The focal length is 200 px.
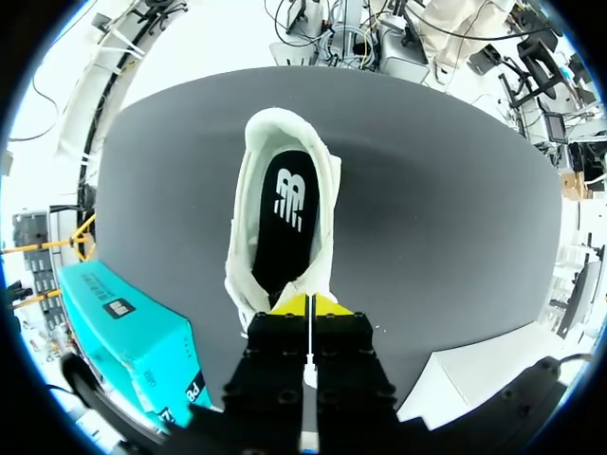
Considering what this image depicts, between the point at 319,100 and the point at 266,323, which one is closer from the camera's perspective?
the point at 266,323

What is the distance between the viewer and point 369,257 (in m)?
0.229

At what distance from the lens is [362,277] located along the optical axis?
0.758 ft

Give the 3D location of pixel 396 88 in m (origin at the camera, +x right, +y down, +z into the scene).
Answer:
(0.121, -0.185, 0.215)

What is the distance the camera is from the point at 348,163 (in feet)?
0.743

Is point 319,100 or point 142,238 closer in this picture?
point 319,100

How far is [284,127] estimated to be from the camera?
0.415ft

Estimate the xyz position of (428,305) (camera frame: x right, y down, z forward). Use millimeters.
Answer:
(163, 118, 224)

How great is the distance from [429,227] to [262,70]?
0.323m

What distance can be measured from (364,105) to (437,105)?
0.116 m

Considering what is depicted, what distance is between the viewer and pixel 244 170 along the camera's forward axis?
154 mm

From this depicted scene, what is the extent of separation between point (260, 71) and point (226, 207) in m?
0.210

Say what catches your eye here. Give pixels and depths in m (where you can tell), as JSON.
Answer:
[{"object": "white box", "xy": [474, 379]}, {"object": "black insole", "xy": [285, 213], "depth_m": 0.194}, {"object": "teal shoebox", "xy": [123, 321]}]

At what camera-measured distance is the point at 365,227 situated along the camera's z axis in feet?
0.748

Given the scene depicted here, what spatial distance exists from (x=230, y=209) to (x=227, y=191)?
26 mm

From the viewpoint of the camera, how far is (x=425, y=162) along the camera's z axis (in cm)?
21.7

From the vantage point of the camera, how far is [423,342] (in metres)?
0.226

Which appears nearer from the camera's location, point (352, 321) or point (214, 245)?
point (352, 321)
